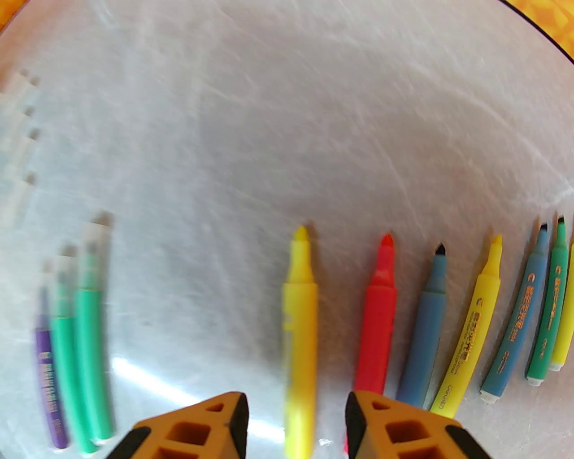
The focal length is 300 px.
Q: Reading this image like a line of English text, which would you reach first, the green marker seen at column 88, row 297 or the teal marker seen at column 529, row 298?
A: the green marker
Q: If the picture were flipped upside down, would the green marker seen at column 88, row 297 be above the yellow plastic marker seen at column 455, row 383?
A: no
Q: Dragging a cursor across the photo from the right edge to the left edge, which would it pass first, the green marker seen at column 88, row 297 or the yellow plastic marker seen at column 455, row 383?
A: the yellow plastic marker
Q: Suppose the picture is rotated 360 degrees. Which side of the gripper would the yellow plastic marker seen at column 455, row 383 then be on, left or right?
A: right
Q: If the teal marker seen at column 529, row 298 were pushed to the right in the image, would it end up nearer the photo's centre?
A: no
